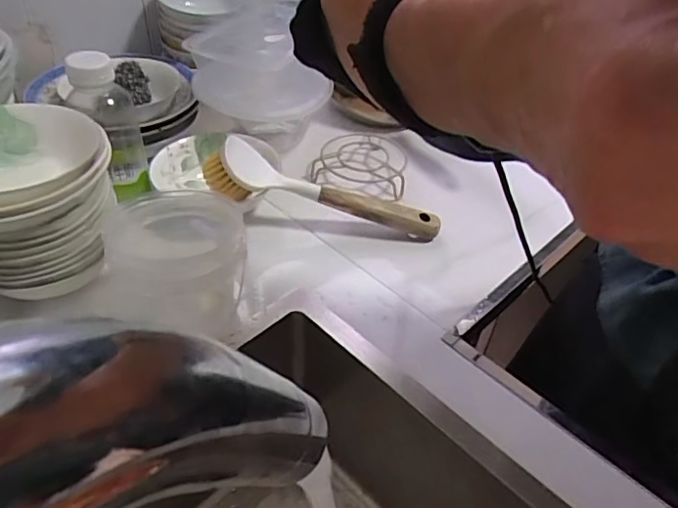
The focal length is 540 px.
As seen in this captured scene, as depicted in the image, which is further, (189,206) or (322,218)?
(322,218)

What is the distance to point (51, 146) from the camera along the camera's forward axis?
0.484 meters

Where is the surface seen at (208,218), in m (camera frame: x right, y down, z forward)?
(-0.118, -0.032, 0.492)

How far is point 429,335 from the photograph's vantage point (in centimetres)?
50.0

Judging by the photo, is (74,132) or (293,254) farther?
(293,254)

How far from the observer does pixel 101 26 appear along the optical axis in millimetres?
816

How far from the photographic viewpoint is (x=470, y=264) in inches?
22.33

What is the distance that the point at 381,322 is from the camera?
50.6 centimetres

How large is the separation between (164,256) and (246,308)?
0.086 meters

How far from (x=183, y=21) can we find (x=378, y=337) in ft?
1.678

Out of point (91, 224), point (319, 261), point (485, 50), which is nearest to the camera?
point (485, 50)

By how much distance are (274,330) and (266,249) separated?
0.105m

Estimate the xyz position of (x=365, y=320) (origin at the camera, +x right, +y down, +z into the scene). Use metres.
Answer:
(0.024, 0.062, 0.507)

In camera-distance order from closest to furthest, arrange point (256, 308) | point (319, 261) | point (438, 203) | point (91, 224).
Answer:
1. point (91, 224)
2. point (256, 308)
3. point (319, 261)
4. point (438, 203)

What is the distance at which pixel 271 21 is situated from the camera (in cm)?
70.2

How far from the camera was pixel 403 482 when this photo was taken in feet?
1.706

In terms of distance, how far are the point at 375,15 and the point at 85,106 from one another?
494 millimetres

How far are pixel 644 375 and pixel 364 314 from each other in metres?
0.239

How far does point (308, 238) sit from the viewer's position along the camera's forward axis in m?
0.588

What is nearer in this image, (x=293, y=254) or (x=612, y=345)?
(x=612, y=345)

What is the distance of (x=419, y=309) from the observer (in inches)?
20.51

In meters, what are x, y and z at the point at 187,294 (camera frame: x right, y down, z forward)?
(-0.134, 0.036, 0.482)

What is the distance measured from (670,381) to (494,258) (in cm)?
20.1
